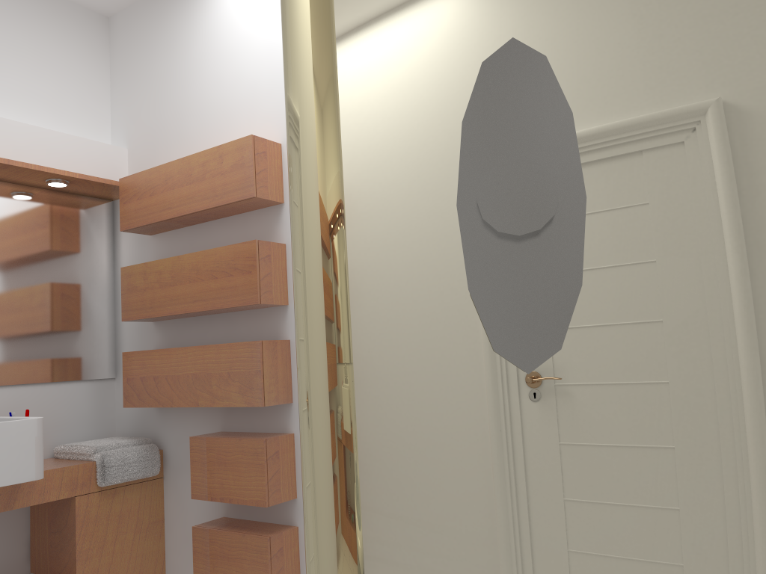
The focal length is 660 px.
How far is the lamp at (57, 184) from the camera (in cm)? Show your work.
Endpoints: (46, 182), (68, 184)
Physical size ≈ 9.9 cm
Apparent size = √((68 - 46)² + (184 - 182)²) = 22 px
Distance = focal length × physical size / apparent size = 660 × 9.9 / 22 = 297.0 cm
